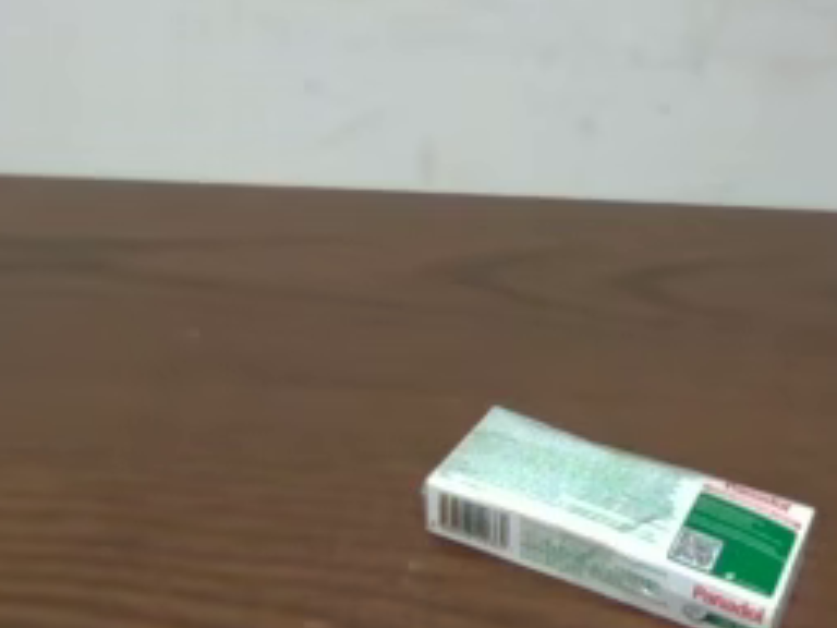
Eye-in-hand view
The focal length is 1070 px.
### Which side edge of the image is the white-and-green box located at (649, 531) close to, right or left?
right

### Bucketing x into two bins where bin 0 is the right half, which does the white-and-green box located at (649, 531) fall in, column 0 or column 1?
column 0

